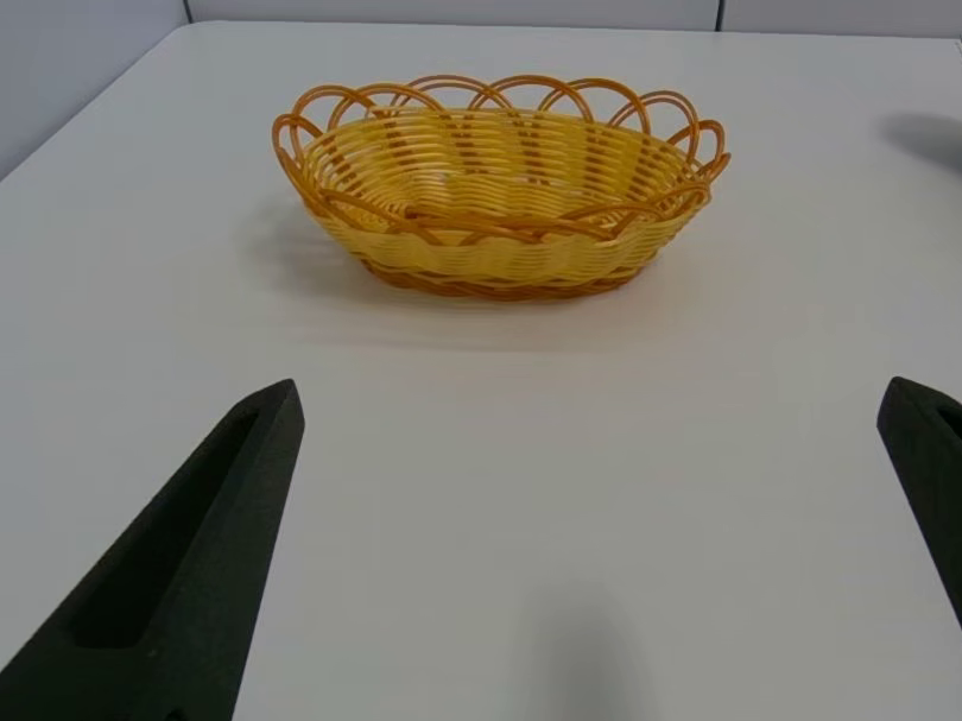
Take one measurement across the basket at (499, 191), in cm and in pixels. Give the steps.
Physical span ≈ 16.2 cm
Edges: (293, 188), (711, 188)
Span in the image = 711 − 293 = 418 px
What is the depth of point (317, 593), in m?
0.212
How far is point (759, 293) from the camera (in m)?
0.329
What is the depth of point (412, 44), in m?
0.561
